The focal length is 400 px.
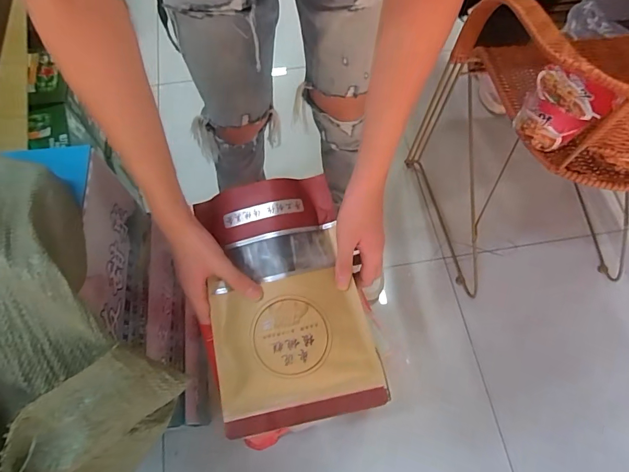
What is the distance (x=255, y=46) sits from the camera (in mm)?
592

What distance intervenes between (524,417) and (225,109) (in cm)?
97.2

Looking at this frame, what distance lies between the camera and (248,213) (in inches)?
19.66

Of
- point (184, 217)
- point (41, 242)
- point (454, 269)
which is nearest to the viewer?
point (41, 242)

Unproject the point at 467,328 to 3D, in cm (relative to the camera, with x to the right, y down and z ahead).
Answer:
(40.4, 24.5, 106.8)

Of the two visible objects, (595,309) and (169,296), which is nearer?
(169,296)

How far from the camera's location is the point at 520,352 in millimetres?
1027

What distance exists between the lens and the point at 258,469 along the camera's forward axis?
958mm

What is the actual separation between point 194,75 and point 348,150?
12.99 inches

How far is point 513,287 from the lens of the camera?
1.099 metres

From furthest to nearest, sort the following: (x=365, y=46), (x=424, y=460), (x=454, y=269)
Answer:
(x=454, y=269)
(x=424, y=460)
(x=365, y=46)

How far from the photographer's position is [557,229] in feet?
3.821

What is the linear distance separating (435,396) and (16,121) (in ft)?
3.750

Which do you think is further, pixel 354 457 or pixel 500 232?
pixel 500 232

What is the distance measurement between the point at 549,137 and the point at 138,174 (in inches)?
27.36

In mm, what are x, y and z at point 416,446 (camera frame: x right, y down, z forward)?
(252, 523, 1003)

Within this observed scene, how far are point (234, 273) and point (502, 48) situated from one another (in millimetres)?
834

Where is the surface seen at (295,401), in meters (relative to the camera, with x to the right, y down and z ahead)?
(-0.023, 0.199, 0.484)

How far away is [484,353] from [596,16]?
3.288 ft

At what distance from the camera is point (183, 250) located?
1.533ft

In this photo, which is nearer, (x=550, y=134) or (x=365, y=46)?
(x=365, y=46)

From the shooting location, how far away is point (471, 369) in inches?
40.64

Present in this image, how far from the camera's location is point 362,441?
39.56 inches
